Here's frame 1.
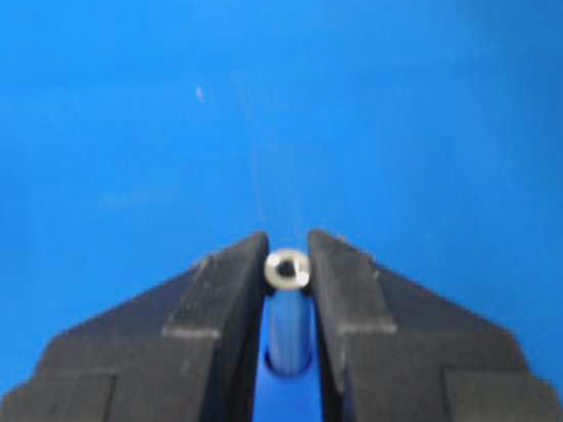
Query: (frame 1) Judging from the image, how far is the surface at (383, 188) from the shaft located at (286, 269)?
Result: 13.1 cm
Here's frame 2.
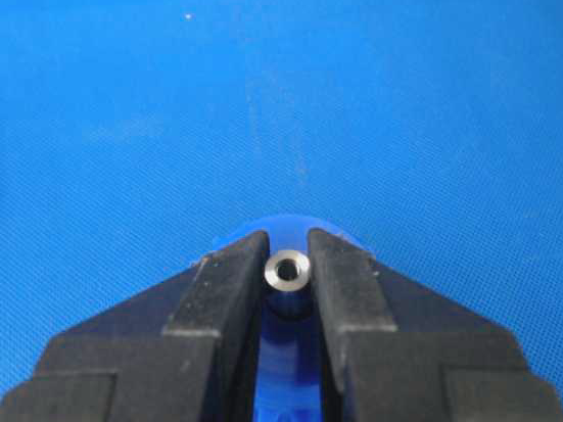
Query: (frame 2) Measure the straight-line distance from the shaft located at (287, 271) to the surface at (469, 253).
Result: 9.2 cm
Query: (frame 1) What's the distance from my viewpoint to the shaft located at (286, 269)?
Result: 15.3 cm
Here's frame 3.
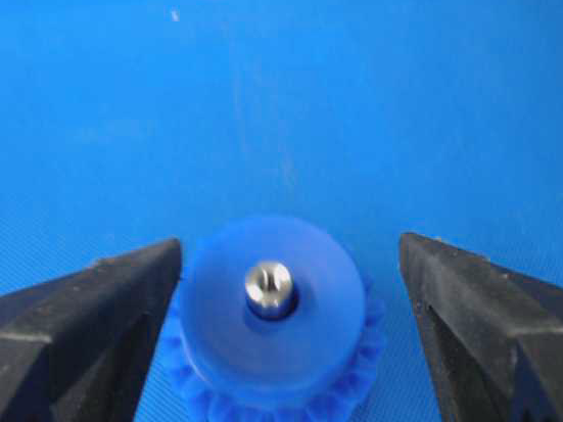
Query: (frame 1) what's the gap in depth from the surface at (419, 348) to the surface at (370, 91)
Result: 22.6 cm
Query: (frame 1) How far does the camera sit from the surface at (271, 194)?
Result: 27.1 cm
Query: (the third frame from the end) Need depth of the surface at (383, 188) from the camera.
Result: 27.5 cm
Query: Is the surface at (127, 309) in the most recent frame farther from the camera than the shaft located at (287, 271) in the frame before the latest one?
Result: no
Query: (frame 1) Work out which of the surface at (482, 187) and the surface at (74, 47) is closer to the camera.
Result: the surface at (482, 187)
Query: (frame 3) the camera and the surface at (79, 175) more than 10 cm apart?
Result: yes
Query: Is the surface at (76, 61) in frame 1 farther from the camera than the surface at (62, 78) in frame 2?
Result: yes
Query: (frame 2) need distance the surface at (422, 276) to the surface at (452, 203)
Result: 3.2 cm
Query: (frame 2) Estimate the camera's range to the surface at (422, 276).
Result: 21.7 cm
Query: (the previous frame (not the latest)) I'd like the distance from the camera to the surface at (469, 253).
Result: 22.2 cm
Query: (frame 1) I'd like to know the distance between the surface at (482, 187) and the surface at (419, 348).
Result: 20.7 cm
